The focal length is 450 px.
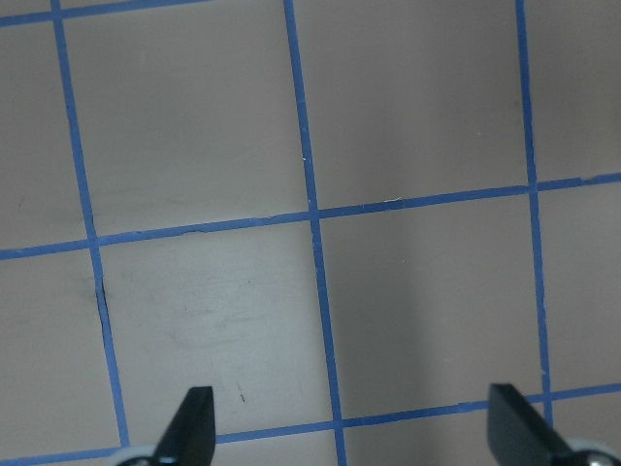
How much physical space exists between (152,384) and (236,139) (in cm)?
28.6

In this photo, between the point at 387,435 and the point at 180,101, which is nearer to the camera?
the point at 180,101

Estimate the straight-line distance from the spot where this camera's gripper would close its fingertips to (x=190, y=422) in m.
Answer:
0.060

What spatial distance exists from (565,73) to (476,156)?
0.421 feet

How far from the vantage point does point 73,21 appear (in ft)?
1.518

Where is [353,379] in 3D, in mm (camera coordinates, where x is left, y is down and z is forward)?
(-44, 165, 503)

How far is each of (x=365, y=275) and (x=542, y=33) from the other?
12.55 inches

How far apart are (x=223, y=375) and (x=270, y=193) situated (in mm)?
208

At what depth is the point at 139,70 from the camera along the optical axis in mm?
468

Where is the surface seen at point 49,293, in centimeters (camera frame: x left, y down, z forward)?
(28.9, 6.7, 48.7)

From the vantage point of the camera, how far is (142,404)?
19.68 inches

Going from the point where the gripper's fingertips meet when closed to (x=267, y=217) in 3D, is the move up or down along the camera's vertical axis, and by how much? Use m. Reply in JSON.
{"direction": "up", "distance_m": 0.074}

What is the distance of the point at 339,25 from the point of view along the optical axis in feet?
1.538

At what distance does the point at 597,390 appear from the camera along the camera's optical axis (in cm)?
50.9

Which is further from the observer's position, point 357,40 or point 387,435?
point 387,435

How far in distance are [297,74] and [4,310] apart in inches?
16.04

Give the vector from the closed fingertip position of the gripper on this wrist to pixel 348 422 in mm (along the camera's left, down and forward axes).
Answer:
(-27, 157, 346)

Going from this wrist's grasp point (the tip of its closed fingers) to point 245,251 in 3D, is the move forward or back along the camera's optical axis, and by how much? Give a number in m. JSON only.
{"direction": "forward", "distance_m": 0.327}

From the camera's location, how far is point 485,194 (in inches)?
19.19

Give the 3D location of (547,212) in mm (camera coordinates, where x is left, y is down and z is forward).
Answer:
(-255, -22, 490)

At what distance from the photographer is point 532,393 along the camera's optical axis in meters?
0.508

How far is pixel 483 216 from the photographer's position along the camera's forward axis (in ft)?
1.606

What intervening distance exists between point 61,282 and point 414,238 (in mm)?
387

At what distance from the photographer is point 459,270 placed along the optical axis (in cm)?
49.4
